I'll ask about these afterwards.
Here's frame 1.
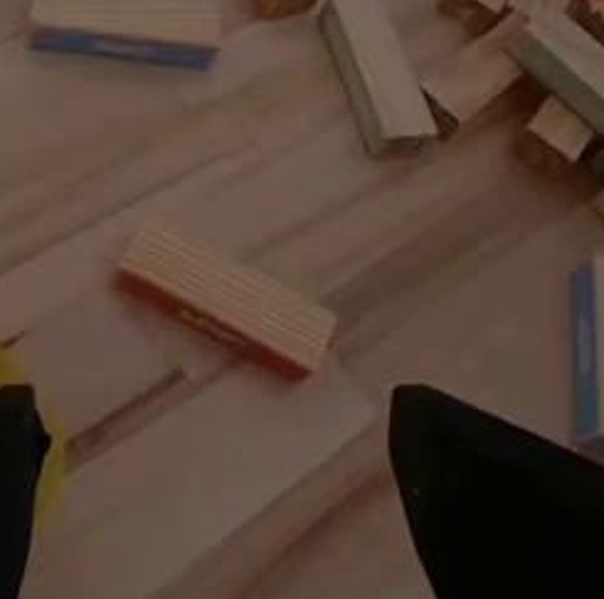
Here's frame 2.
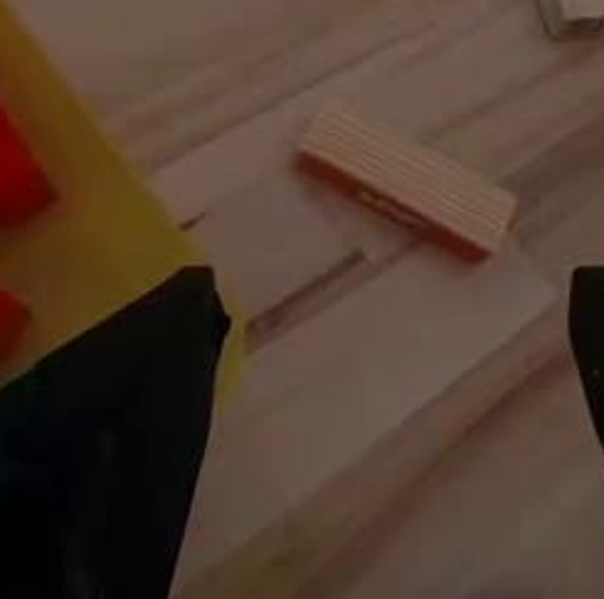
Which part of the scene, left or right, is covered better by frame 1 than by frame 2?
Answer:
Right.
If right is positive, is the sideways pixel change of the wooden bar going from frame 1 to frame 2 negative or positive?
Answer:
Positive.
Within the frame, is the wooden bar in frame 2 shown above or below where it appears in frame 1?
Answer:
Above.
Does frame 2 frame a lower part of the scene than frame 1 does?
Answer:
Yes.
